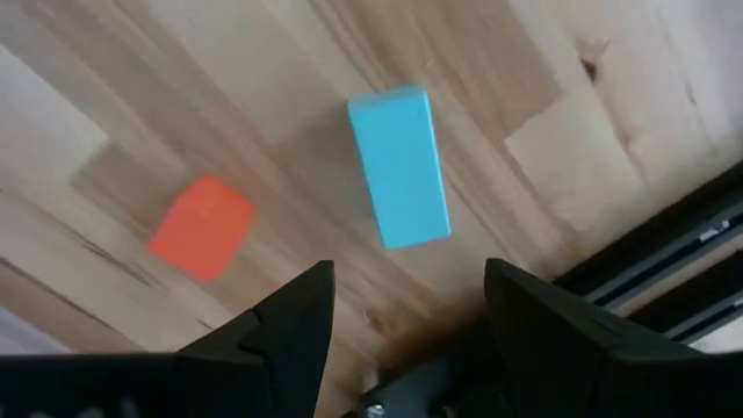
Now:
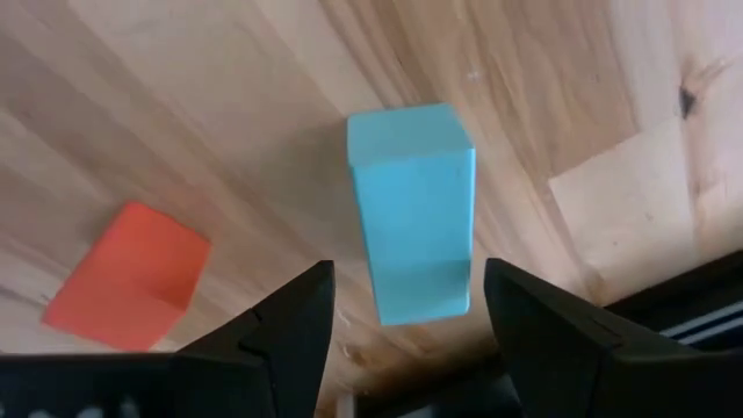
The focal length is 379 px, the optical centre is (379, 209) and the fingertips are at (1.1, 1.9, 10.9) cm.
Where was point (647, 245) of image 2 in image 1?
[603, 192]
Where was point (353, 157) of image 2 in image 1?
[352, 114]
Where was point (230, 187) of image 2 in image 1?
[272, 161]
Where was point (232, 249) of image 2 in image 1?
[273, 213]
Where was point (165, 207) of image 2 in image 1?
[229, 179]
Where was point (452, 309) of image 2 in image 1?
[438, 232]
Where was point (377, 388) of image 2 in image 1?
[398, 357]
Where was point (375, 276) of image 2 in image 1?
[378, 215]
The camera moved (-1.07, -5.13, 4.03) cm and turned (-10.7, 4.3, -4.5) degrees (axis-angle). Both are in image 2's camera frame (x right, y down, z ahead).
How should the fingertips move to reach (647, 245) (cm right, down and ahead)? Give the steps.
In image 1: (603, 192)
Lens distortion: small
Corrected for the turn = (603, 192) rotated by (10.7, -4.3, 4.5) degrees = (574, 138)
Disparity in y = 138 − 245 = -107 px
Pixels from centre = 138 − 209 = -71 px
Depth = (focal length × move down − pixels from centre × move ahead) ÷ disparity = (379 × (-5.13) − (-71) × 4.03) ÷ (-107) = (-1944.27 − (-286.13)) ÷ (-107) = -1658.14 ÷ (-107) = 15.5 cm
Right of the camera = (x − centre x) × depth ÷ focal length = (647 − 379) × 15.5 ÷ 379 = 11.0 cm
Down from the camera = (y − centre y) × depth ÷ focal length = (245 − 209) × 15.5 ÷ 379 = 1.5 cm
Offset = (right, down, depth) − fingertips = (11.0, 1.5, 15.5) − (1.1, 1.9, 10.9) = (9.9, -0.4, 4.6) cm
Between the fingers? no
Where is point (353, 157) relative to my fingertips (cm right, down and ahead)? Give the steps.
In image 1: (352, 114)
Lens distortion: small
Corrected for the turn = (352, 114) rotated by (10.7, -4.3, 4.5) degrees = (331, 30)
Disparity in y = 30 − 157 = -127 px
Pixels from centre = 30 − 209 = -179 px
Depth = (focal length × move down − pixels from centre × move ahead) ÷ disparity = (379 × (-5.13) − (-179) × 4.03) ÷ (-127) = (-1944.27 − (-721.37)) ÷ (-127) = -1222.9 ÷ (-127) = 9.6 cm
Right of the camera = (x − centre x) × depth ÷ focal length = (353 − 379) × 9.6 ÷ 379 = -0.7 cm
Down from the camera = (y − centre y) × depth ÷ focal length = (157 − 209) × 9.6 ÷ 379 = -1.3 cm
Offset = (right, down, depth) − fingertips = (-0.7, -1.3, 9.6) − (1.1, 1.9, 10.9) = (-1.8, -3.2, -1.3) cm
Between the fingers? no
